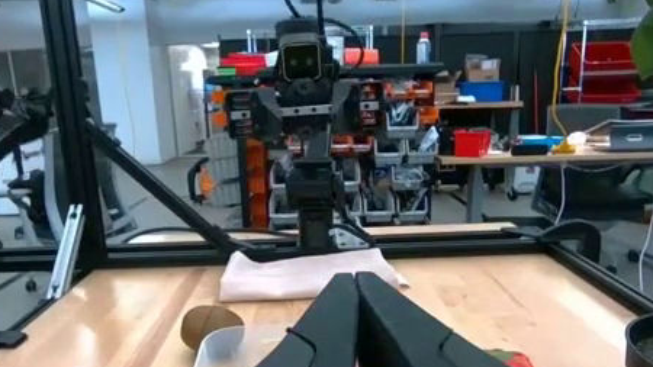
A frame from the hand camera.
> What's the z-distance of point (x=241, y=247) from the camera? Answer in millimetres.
711 mm
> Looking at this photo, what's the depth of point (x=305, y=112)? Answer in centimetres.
54.5 cm
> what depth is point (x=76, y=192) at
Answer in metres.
0.690 m
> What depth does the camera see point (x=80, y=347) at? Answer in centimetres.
48.3 cm
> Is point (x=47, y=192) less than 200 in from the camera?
yes
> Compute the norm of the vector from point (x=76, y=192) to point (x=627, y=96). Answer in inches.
162.9 in
